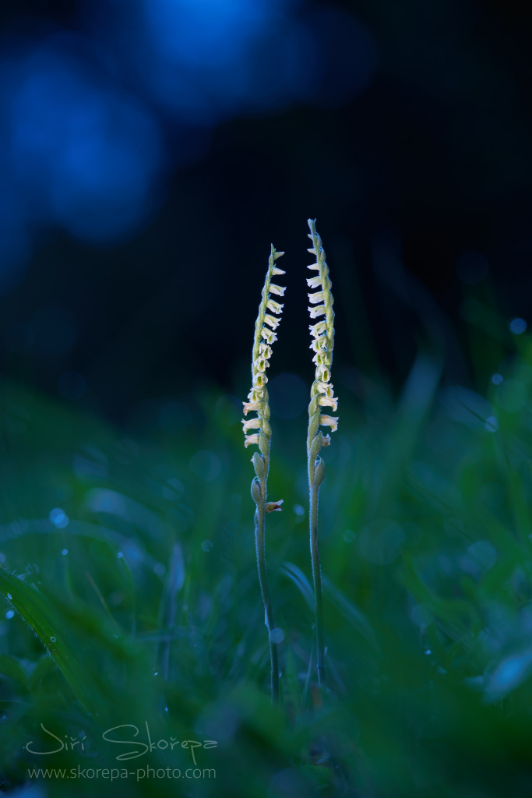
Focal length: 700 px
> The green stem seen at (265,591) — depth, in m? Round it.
Its depth is about 0.24 metres.
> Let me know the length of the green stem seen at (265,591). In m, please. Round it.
Around 0.08 metres long.
